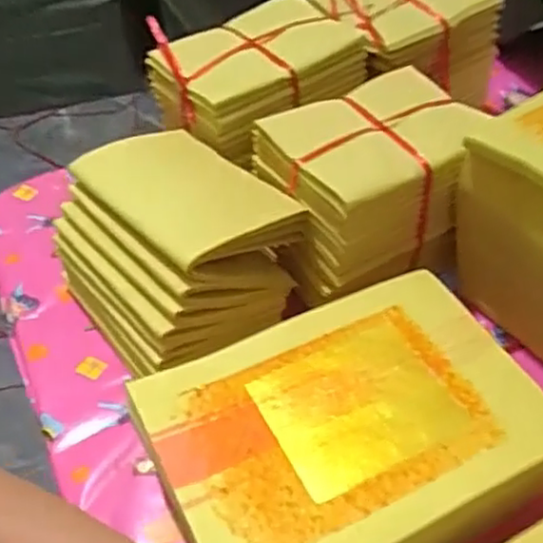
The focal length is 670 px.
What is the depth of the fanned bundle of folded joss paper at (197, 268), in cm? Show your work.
Endpoints: (55, 223), (308, 223)
Actual size ≈ 20.3 cm
Apparent size = 308 − 55 = 253 px
Depth = focal length × actual size ÷ apparent size = 670 × 20.3 ÷ 253 = 53.8 cm
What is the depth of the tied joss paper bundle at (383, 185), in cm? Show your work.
Endpoints: (271, 184), (482, 111)
Actual size ≈ 18.1 cm
Apparent size = √((482 − 271)² + (184 − 111)²) = 223 px
Depth = focal length × actual size ÷ apparent size = 670 × 18.1 ÷ 223 = 54.4 cm
